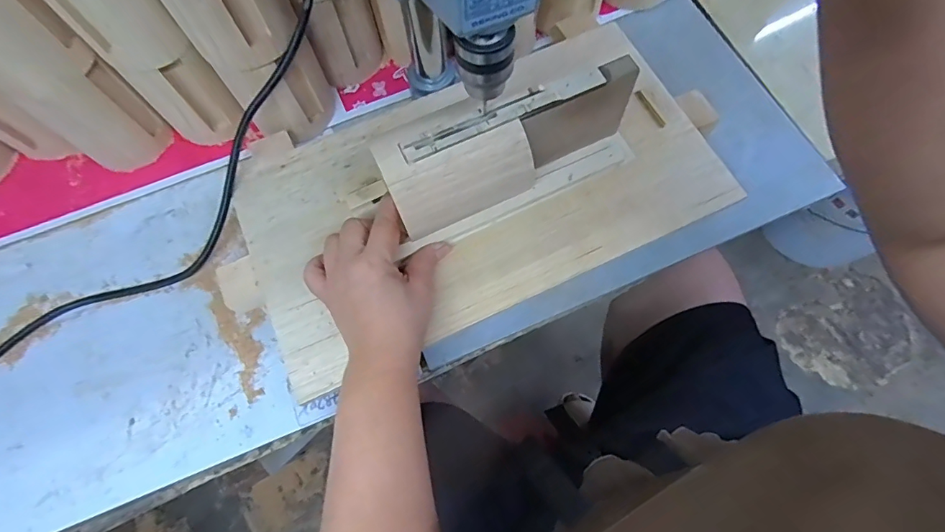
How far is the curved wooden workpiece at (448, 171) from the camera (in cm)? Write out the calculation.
Opposite edges: (389, 191), (526, 133)
Real size ~ 10.3 cm
Size in pixels = sqrt((526 - 389)**2 + (191 - 133)**2) = 149 px
Focal length ~ 470 px
Distance = focal length * real size / size in pixels = 470 * 10.3 / 149 = 32.5 cm
